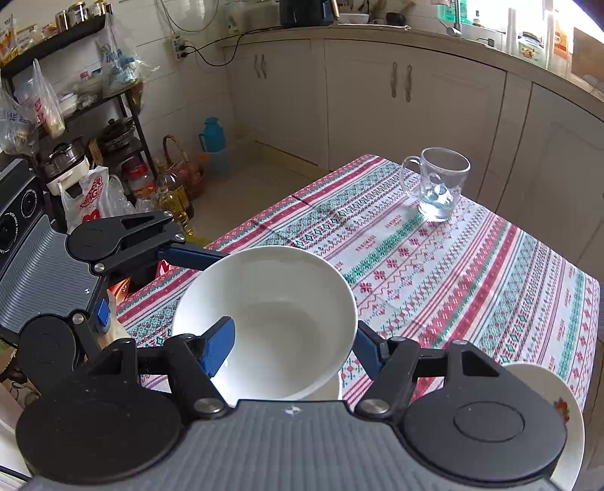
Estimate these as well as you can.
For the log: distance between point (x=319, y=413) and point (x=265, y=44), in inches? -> 63.1 inches
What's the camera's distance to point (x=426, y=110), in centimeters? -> 81.9 centimeters
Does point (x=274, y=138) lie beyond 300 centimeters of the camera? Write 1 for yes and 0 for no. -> 0
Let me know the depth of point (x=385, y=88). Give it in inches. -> 35.0 inches
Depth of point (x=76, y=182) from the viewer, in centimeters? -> 96.6 centimeters
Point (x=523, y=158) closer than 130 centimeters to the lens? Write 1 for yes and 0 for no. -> 1
